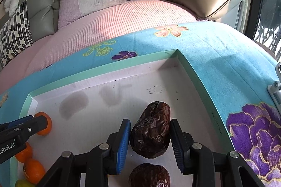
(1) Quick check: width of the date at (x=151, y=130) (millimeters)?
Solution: 32 millimeters.
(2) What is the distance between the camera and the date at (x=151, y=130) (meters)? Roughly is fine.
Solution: 0.10 meters.
